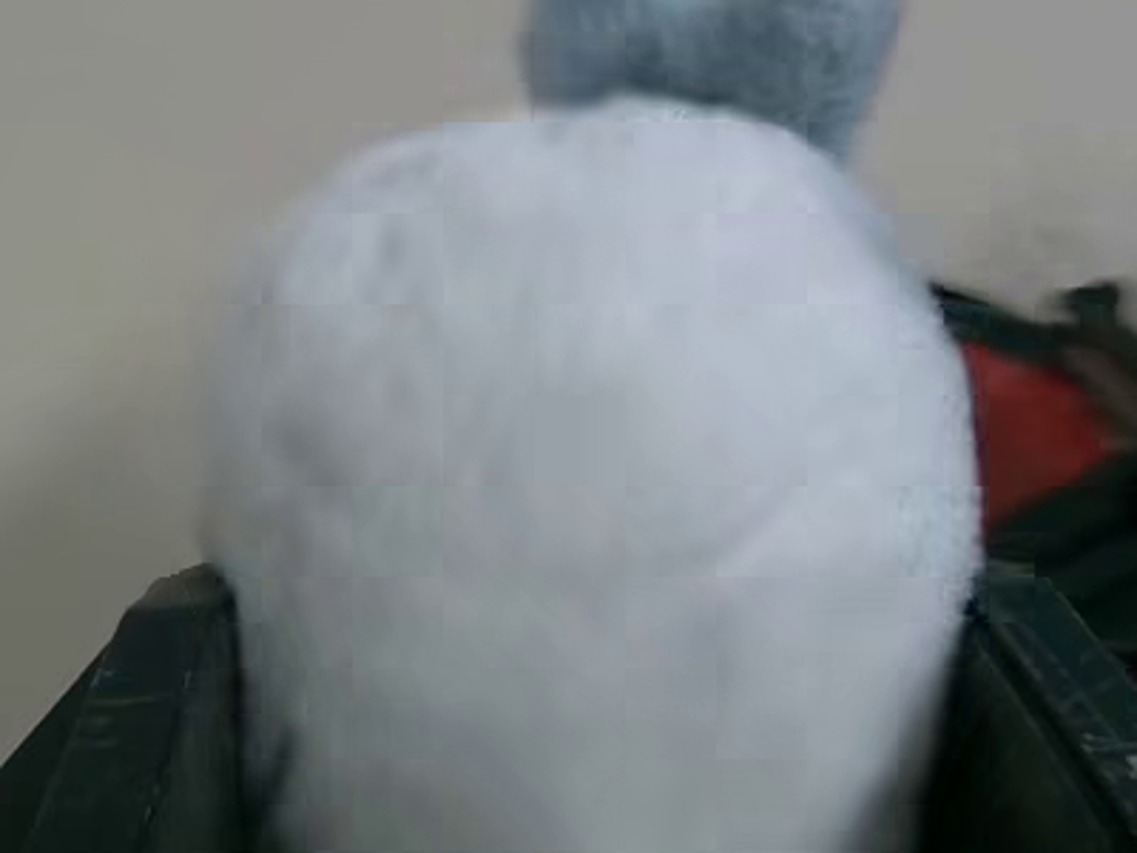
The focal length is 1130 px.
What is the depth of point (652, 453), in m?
0.069
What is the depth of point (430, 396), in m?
0.071
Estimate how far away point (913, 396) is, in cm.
7.5
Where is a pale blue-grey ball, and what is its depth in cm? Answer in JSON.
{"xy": [586, 587], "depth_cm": 6.9}
